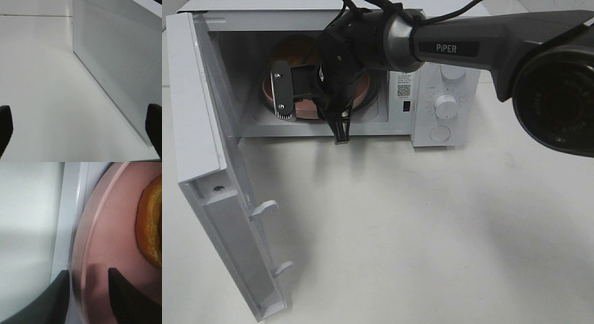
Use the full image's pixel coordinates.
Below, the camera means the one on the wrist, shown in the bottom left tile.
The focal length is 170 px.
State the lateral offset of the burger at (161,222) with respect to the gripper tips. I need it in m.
right 0.065 metres

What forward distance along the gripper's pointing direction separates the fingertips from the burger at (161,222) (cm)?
around 3.9 centimetres

